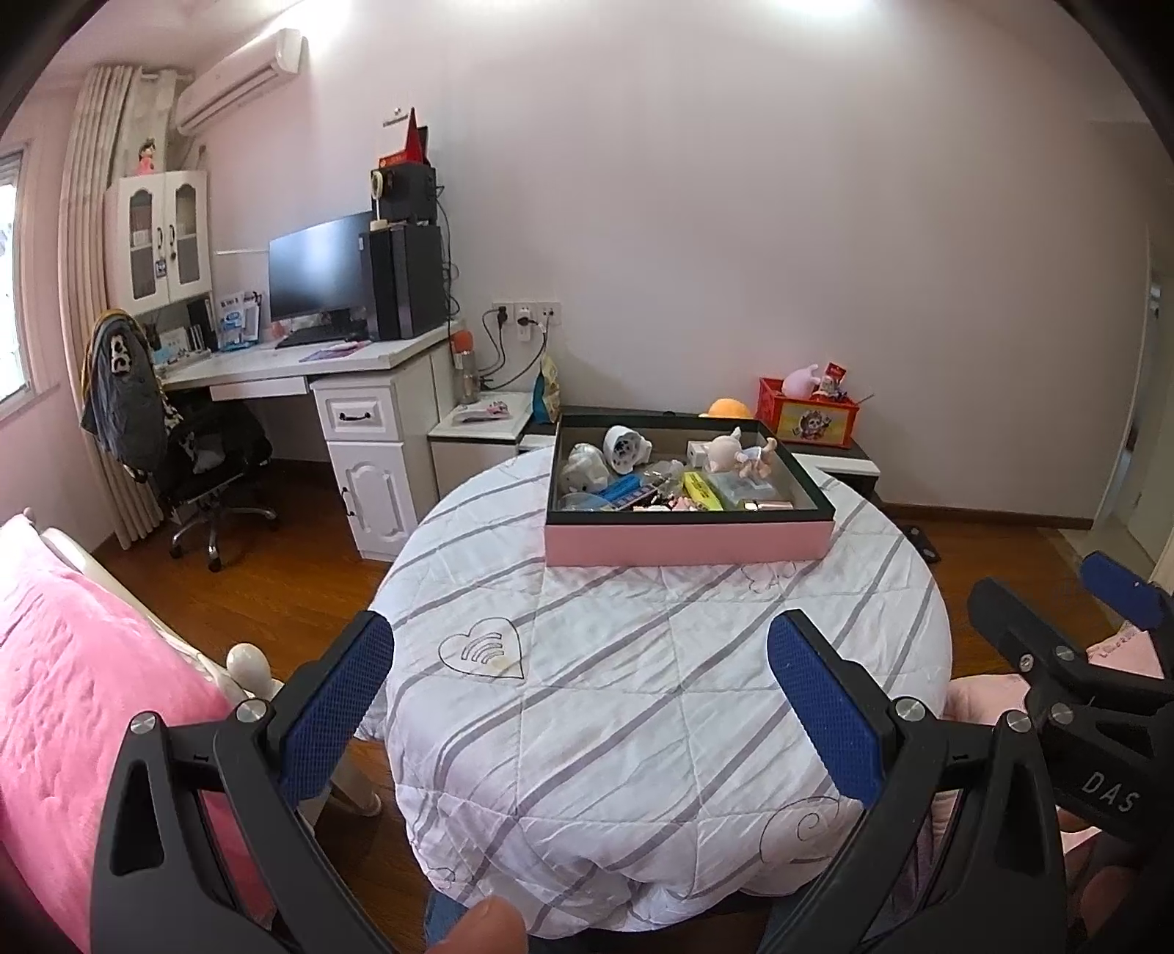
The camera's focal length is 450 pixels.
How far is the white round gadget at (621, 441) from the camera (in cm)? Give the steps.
Real span ≈ 5.9 cm
Endpoints: (612, 426), (637, 466)
Span in pixels = √((637 - 612)² + (466 - 426)²) = 47 px
Depth = focal length × real span / span in pixels = 450 × 5.9 / 47 = 56.5 cm
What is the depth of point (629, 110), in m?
1.137
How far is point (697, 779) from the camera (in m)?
0.225
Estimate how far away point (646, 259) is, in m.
1.393
